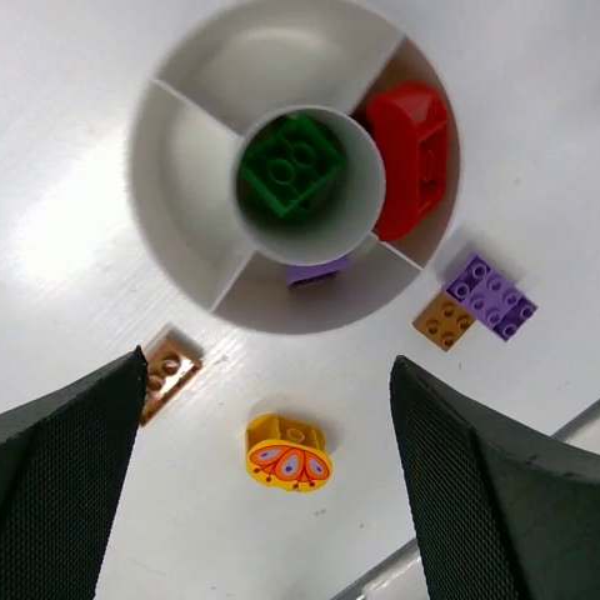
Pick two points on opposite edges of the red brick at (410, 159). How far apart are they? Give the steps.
True size: about 5.8 cm
Edges: (403, 82), (417, 224)
Size in the image = sqrt((417 - 403)^2 + (224 - 82)^2) = 143 px
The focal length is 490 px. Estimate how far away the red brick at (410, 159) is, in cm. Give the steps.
Distance from the camera = focal length * true size / size in the image = 490 * 5.8 / 143 = 19.9 cm
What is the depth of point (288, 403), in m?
0.362
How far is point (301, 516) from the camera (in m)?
0.401
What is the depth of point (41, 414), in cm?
9.5
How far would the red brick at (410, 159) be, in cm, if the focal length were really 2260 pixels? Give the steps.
Distance from the camera = focal length * true size / size in the image = 2260 * 5.8 / 143 = 91.7 cm
